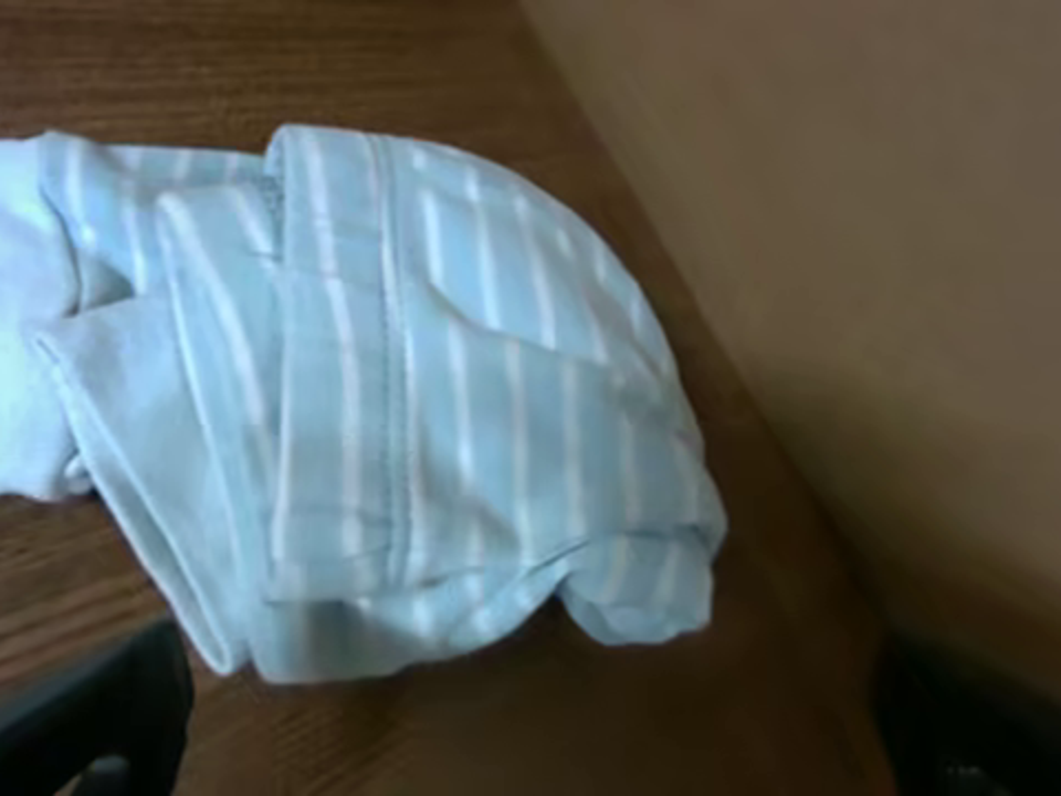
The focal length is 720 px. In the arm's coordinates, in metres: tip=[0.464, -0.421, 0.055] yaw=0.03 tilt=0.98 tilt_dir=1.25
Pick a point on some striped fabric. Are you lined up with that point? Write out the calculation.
Striped fabric: at (365, 374)
Spot straight below the gripper: (411, 690)
Offset right in the image ≈ -0.024 m
Offset up in the image ≈ 0.047 m
Image right, in the arm's axes = (cos(yaw), sin(yaw)) = (cos(0.03), sin(0.03)) = (1.000, 0.030)
Image up, in the arm's axes = (-sin(yaw), cos(yaw)) = (-0.030, 1.000)
Move = offset right * image right + offset up * image up = -0.024 * (1.000, 0.030) + 0.047 * (-0.030, 1.000) = (-0.025, 0.046) m
Target = tip + move = (0.464, -0.421) + (-0.025, 0.046) = (0.439, -0.375) m
Length of the move = sqrt((-0.025)^2 + 0.046^2) = 0.052 m
Lined up (within 0.02 m)? 0.052 >= 0.02, so no
